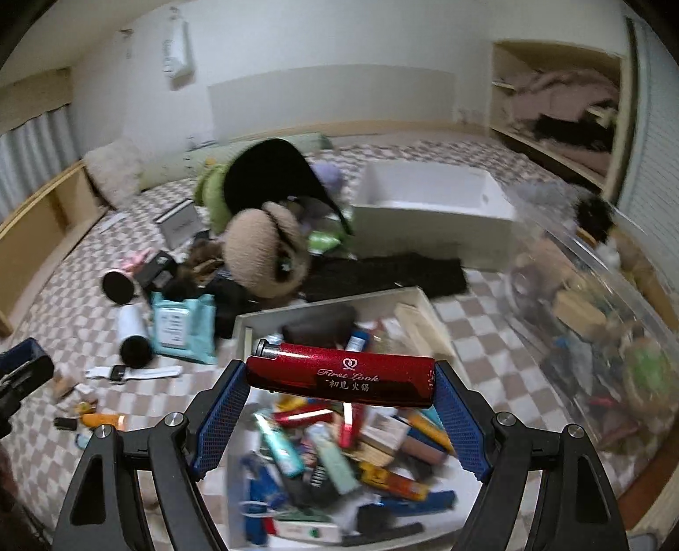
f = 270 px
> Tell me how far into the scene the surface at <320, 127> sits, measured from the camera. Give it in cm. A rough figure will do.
115
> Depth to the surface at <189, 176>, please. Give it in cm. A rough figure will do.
104
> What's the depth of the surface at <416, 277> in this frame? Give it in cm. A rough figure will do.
43
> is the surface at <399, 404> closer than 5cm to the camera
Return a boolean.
False
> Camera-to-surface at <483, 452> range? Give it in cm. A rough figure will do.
6
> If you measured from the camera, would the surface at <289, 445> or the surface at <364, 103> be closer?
surface at <289, 445>
